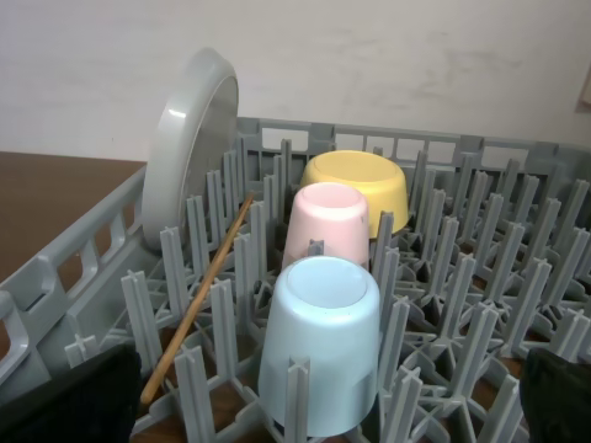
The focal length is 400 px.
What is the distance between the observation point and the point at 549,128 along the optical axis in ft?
1.84

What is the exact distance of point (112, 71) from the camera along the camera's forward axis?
0.58m

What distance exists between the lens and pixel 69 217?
49.4cm

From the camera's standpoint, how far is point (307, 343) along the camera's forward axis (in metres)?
0.20

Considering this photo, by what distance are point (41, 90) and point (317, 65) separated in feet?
1.32

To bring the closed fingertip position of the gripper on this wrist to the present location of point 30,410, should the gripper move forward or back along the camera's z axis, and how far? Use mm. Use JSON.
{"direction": "back", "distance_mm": 28}

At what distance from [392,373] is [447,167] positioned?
335 mm

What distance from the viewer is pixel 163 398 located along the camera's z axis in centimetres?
25.9

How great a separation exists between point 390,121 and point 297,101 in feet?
0.46

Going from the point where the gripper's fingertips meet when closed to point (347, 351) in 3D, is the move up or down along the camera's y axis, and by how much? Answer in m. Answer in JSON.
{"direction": "down", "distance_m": 0.033}

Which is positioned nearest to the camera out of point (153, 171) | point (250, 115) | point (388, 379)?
point (388, 379)

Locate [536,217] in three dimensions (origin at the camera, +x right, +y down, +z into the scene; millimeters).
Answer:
(310, -5, 487)

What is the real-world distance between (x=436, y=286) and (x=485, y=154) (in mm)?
243

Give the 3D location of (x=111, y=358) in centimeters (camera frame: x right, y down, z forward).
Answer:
(-3.8, 2.9, 8.7)

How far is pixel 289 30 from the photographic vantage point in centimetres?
53.3

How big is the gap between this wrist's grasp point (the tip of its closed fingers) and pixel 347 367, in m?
0.12

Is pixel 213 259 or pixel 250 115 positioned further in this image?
pixel 250 115

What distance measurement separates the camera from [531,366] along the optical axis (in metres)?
0.09

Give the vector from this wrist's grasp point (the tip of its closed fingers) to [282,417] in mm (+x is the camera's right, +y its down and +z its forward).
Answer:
(-15, 79, 136)

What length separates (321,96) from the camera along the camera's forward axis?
0.57m

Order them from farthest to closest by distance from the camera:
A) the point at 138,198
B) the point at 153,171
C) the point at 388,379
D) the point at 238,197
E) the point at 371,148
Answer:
the point at 371,148, the point at 238,197, the point at 138,198, the point at 153,171, the point at 388,379

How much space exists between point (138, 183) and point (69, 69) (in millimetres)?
358

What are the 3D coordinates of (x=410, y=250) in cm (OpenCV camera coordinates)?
(12.4, 3.1, 41.8)

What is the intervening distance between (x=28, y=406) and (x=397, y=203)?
0.34 m

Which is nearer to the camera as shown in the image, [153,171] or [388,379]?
[388,379]

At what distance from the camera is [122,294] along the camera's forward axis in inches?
12.63

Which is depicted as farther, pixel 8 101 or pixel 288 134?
pixel 8 101
